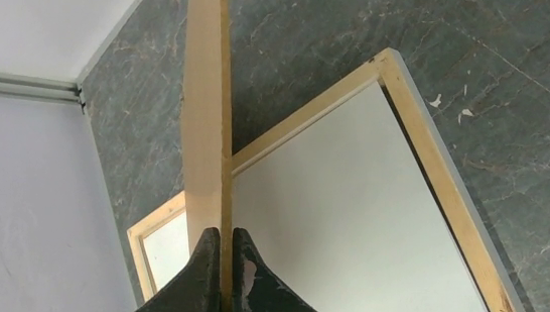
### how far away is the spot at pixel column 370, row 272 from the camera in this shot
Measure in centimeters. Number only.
39.3

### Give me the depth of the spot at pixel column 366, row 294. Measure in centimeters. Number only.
39.4

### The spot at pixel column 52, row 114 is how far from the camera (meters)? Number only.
0.755

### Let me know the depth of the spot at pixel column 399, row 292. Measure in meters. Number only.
0.375

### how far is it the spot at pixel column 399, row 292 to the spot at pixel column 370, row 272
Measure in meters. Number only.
0.030

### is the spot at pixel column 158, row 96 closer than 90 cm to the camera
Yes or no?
Yes.

